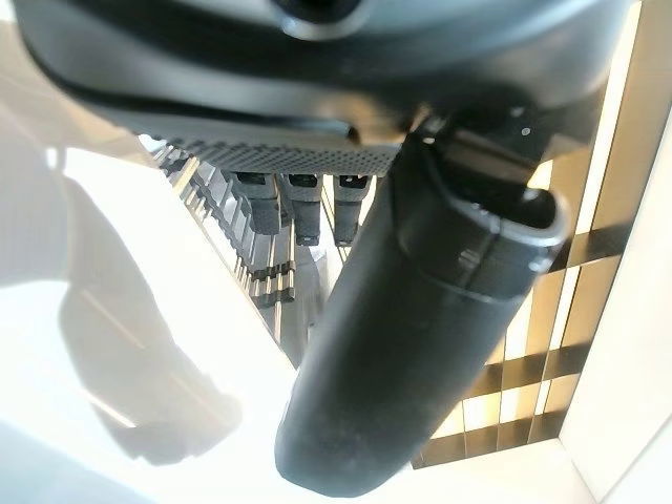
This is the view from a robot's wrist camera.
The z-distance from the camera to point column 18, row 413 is 9.0 cm.
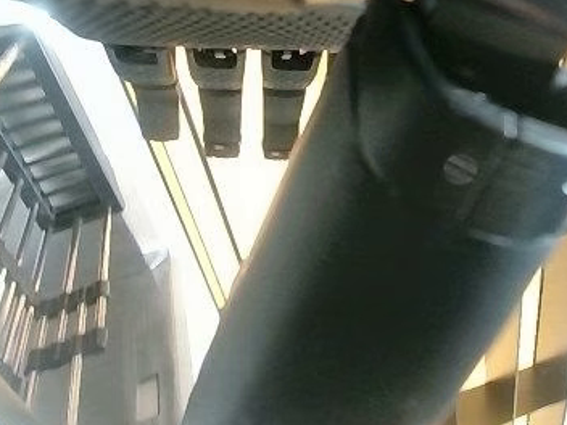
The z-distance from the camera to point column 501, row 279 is 6.4 cm.
